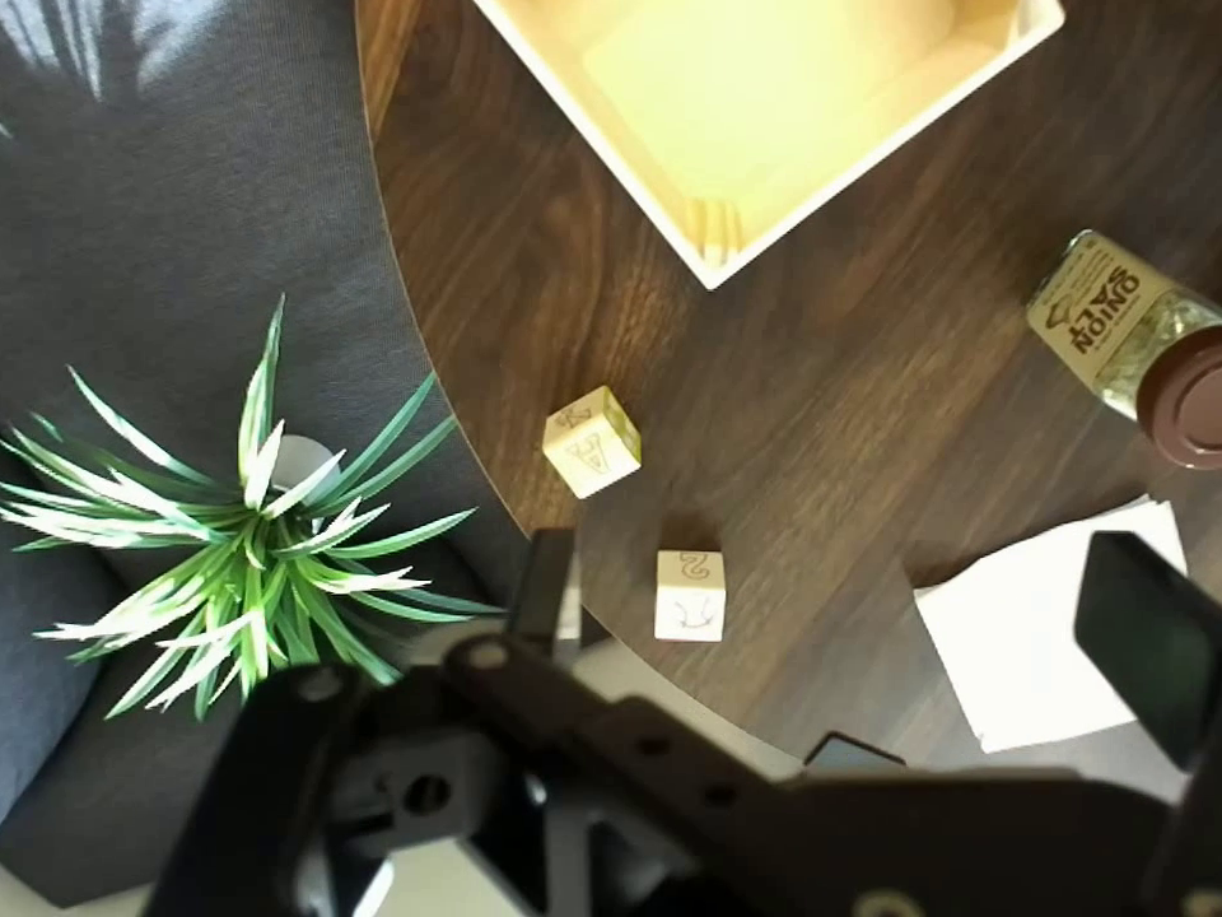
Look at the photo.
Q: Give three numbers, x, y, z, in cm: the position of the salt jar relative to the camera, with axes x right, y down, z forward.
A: 16.1, -3.8, 30.0
